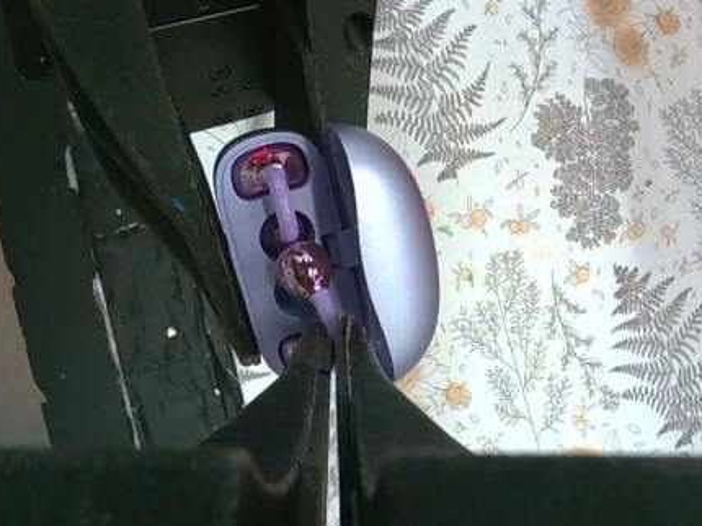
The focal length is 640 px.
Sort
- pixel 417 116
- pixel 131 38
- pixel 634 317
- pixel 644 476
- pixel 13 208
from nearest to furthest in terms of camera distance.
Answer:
pixel 644 476 < pixel 131 38 < pixel 13 208 < pixel 417 116 < pixel 634 317

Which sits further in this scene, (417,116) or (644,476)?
(417,116)

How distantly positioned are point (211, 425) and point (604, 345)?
0.30 m

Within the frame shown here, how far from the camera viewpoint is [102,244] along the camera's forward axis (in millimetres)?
433

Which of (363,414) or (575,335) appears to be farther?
(575,335)

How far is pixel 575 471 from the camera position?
0.03 metres

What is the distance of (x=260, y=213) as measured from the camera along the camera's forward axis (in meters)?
0.15

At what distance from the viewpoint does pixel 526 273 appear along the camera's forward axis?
1.595 feet

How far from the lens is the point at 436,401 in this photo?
0.48 metres

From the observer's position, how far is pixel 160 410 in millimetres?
444

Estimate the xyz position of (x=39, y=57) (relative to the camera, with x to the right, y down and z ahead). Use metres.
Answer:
(-0.209, -0.137, 0.423)

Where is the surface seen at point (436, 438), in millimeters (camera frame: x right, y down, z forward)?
(11, 23, 83)

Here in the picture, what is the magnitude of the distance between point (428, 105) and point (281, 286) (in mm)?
342

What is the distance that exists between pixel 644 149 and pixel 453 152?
6.16 inches

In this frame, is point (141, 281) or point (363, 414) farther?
point (141, 281)

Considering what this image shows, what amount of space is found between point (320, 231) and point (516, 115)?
0.37m

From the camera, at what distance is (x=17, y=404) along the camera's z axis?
42.6cm

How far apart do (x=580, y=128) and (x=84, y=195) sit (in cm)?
36.6

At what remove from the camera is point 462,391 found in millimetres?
480

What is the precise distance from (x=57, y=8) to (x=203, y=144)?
0.32 m

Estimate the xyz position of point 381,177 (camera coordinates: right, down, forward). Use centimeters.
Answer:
(0.6, -1.8, 13.6)

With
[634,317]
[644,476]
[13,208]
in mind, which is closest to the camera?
[644,476]

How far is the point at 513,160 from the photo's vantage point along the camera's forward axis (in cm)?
48.2
